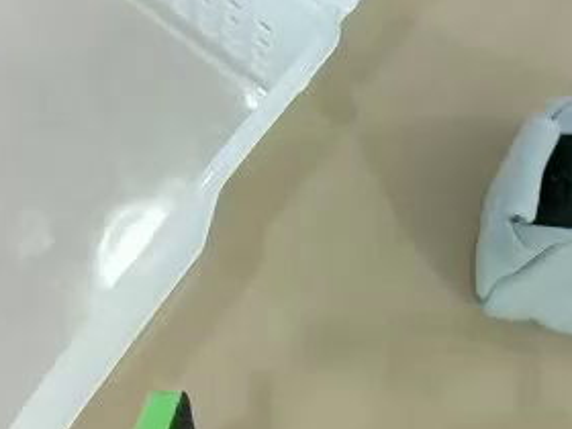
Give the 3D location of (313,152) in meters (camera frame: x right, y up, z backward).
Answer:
(0.010, 0.022, -0.267)

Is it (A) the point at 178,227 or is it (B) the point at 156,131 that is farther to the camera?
(B) the point at 156,131

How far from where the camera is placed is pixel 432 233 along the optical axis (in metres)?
0.265

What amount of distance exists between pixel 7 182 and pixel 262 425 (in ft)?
0.418

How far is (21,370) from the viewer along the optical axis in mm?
254

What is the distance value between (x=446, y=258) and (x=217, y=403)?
97mm

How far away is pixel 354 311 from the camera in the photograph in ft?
0.858

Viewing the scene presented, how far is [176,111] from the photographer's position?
26.6 centimetres

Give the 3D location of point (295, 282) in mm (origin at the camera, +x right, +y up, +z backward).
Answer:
(3, -24, -262)

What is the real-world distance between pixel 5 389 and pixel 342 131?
0.155 metres

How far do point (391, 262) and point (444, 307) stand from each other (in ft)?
0.083

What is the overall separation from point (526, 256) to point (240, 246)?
0.099m

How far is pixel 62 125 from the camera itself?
26.4cm

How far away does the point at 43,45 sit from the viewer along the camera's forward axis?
0.268 metres

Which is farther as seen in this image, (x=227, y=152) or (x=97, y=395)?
(x=97, y=395)

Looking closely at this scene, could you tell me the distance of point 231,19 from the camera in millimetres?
237

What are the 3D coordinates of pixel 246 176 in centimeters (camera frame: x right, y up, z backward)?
(-1.4, 1.3, -26.6)

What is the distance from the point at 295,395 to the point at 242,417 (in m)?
0.021

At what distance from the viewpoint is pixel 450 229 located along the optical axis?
26.5 centimetres

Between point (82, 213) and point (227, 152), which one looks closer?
point (227, 152)

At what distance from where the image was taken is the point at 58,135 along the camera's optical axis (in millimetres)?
264
